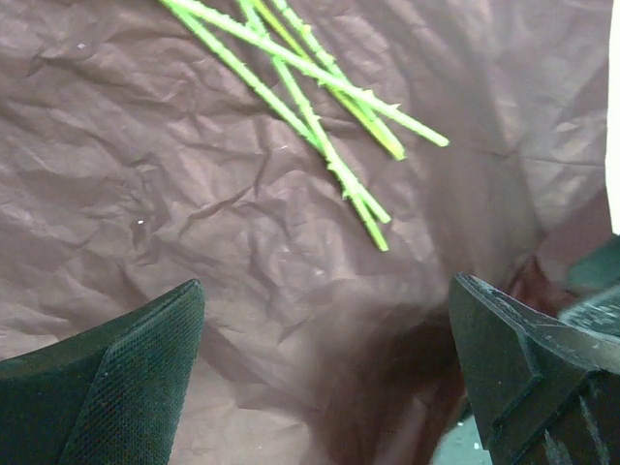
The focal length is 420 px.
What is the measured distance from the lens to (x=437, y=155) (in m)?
0.273

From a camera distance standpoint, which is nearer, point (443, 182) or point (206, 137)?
point (206, 137)

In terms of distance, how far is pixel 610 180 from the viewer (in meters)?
0.367

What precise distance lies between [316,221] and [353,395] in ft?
0.341

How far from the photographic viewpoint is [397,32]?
257 millimetres

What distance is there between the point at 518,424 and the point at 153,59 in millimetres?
197

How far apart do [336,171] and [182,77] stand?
0.090 meters

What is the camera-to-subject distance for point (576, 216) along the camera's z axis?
0.340 m

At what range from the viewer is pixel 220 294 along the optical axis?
0.208 m

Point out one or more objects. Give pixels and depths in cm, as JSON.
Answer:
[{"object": "paper", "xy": [59, 145], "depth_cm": 17.7}]

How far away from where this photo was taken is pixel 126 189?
0.620 ft

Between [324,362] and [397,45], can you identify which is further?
[397,45]

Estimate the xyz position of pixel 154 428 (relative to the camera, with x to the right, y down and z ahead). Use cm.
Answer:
(-3.9, 5.0, 10.7)

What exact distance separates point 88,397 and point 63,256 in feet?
0.390

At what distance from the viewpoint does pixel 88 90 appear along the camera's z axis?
0.594ft

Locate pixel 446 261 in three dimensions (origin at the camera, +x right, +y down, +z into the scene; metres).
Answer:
(0.091, 0.019, 0.276)

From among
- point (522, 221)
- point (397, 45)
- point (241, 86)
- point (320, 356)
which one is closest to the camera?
point (241, 86)

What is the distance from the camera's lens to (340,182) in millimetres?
238
